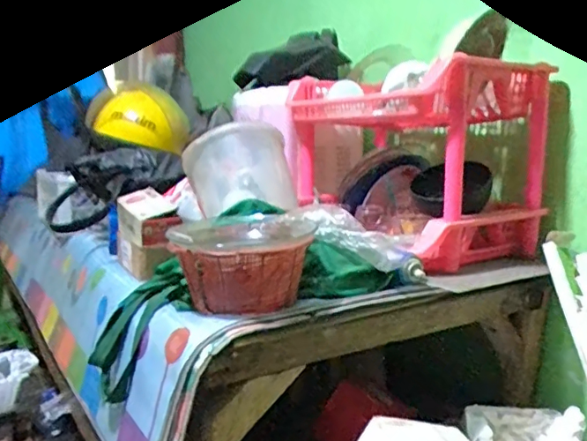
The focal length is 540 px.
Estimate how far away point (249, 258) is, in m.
0.705
